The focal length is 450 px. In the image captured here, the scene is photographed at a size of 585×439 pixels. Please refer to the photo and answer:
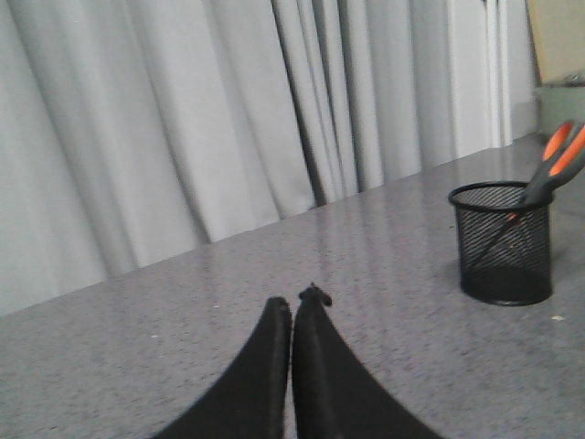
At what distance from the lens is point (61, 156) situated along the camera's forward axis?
56.6 centimetres

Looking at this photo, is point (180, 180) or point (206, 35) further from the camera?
point (180, 180)

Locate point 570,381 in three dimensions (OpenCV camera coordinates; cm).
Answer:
(19.2, 12.5, 31.4)

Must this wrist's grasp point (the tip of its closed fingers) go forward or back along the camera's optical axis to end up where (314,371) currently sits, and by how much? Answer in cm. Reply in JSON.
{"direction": "back", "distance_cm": 3.8}

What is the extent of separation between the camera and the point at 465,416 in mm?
297

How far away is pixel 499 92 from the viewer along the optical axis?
106.0 cm

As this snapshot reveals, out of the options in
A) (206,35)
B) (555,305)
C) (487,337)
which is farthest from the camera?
(206,35)

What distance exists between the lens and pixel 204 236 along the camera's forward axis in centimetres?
70.5

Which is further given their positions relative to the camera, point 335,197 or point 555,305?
point 335,197

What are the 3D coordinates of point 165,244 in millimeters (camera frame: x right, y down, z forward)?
(-183, 62, 648)

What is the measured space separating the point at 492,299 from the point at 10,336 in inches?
19.61

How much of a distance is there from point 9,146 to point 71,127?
85 millimetres

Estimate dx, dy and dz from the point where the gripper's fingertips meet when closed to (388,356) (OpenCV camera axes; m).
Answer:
(0.078, 0.093, 0.253)

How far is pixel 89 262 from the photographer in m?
0.590

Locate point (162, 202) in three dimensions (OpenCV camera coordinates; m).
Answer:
(-0.184, 0.002, 0.636)

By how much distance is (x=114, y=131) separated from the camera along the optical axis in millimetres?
580

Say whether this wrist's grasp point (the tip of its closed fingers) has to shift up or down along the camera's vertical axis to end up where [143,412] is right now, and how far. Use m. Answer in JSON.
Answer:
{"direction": "down", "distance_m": 0.126}

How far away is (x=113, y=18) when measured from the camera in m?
0.579

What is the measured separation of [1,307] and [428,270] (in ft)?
1.669

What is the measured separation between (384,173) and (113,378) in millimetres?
704

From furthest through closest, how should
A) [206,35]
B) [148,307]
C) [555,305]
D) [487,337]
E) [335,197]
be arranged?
[335,197], [206,35], [148,307], [555,305], [487,337]

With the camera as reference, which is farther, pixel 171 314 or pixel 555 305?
pixel 171 314

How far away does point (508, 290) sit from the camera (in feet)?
1.358

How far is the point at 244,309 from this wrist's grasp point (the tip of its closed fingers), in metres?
0.372

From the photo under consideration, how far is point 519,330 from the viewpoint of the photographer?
1.242ft

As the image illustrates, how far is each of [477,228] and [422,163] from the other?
62.2 centimetres

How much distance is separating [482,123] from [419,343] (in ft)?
2.709
